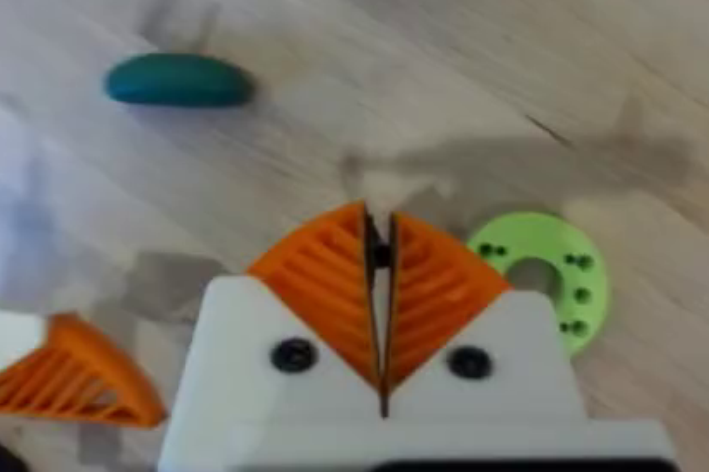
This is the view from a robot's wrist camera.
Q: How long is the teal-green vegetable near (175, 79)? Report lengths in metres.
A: 0.09 m
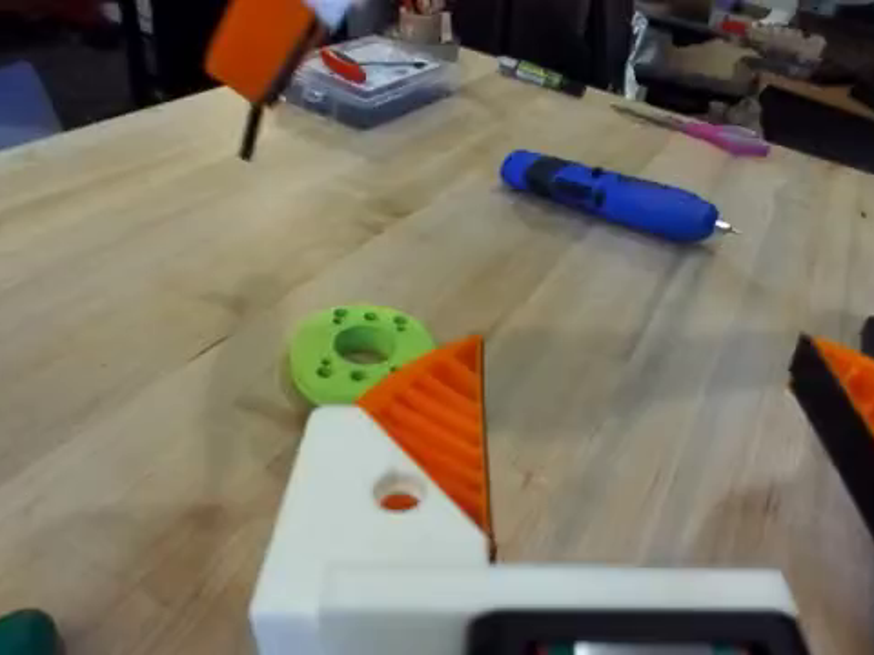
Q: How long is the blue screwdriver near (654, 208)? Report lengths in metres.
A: 0.23 m
